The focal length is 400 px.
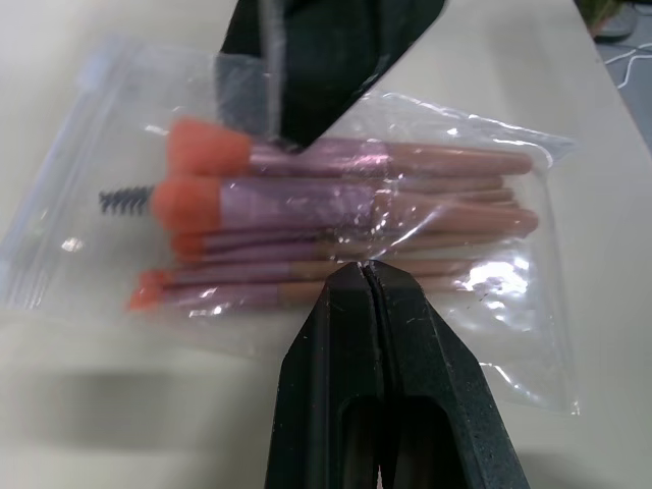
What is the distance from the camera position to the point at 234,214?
0.10 meters

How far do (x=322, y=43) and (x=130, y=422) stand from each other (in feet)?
0.30

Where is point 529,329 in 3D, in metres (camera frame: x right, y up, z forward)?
(0.052, -0.022, 0.102)

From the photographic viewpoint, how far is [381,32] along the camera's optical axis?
0.218 ft

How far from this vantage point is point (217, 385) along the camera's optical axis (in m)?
0.09

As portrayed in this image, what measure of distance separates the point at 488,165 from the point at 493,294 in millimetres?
38

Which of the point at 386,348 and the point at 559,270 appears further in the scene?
the point at 559,270

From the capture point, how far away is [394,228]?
0.11 m

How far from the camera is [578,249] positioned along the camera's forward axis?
0.386ft

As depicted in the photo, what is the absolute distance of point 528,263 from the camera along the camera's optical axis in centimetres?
11.0

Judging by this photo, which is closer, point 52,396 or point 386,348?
point 386,348

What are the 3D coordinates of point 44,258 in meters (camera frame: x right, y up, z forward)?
(-0.075, -0.004, 0.106)

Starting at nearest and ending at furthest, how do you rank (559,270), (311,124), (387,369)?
(387,369), (311,124), (559,270)

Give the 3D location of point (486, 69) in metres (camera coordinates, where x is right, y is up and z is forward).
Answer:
(0.066, 0.071, 0.163)

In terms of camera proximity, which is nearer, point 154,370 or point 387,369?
point 387,369

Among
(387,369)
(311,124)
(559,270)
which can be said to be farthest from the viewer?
(559,270)

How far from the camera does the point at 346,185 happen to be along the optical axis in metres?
0.10

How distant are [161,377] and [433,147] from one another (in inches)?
3.69

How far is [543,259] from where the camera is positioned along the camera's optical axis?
0.11 metres

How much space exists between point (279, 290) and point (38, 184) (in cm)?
8.1

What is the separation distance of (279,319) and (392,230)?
0.04 metres

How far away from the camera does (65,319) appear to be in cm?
10.1
